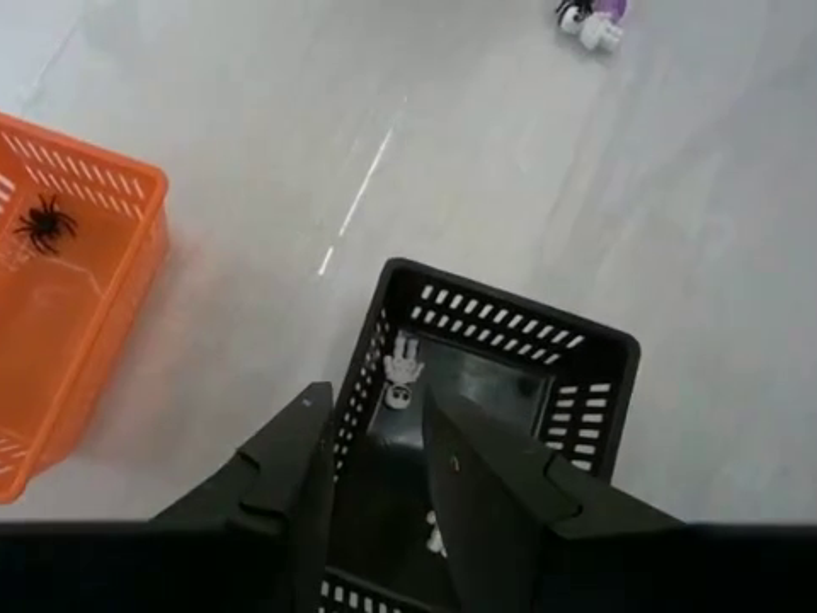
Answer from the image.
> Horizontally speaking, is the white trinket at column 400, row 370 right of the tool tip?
yes
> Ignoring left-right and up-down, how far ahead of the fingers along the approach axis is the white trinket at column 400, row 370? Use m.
~0.146 m
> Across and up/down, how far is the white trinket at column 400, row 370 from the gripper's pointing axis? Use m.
0.024 m to the right, then 0.063 m down
